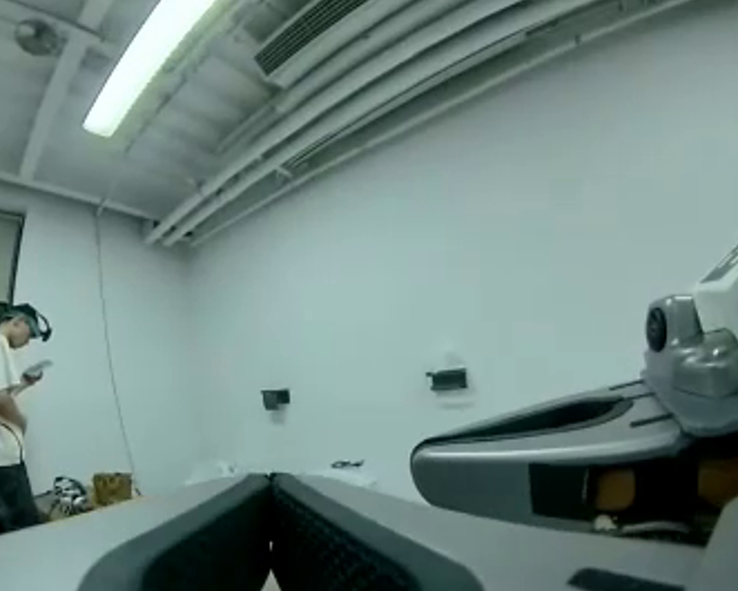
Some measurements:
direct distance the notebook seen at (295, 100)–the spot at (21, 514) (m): no notebook in view
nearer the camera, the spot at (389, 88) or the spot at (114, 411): spot at (389, 88)
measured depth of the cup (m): cup not visible
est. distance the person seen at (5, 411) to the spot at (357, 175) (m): 2.4
